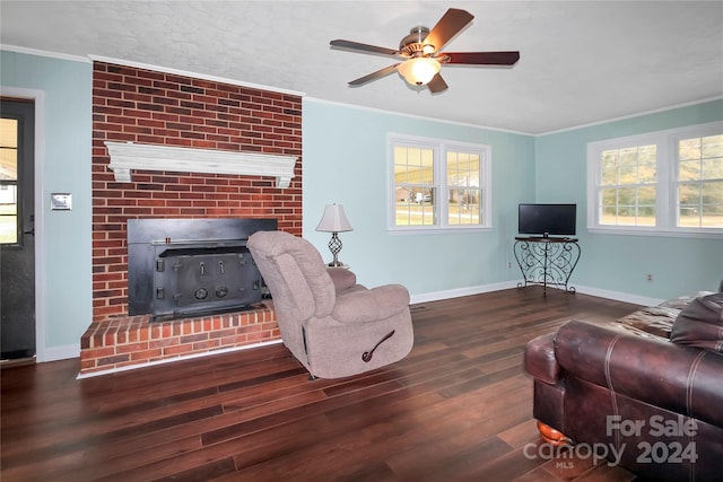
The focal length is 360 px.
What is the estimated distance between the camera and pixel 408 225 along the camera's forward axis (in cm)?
480

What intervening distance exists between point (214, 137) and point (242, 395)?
2428mm

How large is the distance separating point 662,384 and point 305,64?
10.5ft

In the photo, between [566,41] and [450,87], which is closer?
[566,41]

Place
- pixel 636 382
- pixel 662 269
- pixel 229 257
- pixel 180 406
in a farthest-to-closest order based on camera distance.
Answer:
1. pixel 662 269
2. pixel 229 257
3. pixel 180 406
4. pixel 636 382

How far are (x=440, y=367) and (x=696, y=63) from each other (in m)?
3.51

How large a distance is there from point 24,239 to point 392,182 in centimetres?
367

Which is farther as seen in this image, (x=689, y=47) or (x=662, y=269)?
(x=662, y=269)

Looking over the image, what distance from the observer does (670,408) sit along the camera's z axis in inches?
52.2

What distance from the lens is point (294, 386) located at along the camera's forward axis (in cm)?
247

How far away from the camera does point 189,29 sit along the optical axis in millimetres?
2545

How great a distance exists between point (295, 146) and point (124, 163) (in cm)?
162

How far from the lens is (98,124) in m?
3.04

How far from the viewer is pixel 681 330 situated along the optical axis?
138cm

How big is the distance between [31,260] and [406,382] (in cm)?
317

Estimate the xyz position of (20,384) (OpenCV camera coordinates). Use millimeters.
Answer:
(-2383, 1004, 2490)

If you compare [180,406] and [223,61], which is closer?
[180,406]

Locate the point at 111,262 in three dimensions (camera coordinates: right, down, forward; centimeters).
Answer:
(-218, 19, 311)

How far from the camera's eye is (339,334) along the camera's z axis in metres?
2.38

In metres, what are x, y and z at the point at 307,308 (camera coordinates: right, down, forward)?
(-0.34, 0.43, 2.27)

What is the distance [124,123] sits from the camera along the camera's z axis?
3125mm

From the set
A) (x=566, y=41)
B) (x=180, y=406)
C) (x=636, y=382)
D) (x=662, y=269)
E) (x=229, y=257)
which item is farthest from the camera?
(x=662, y=269)

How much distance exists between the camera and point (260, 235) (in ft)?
7.88
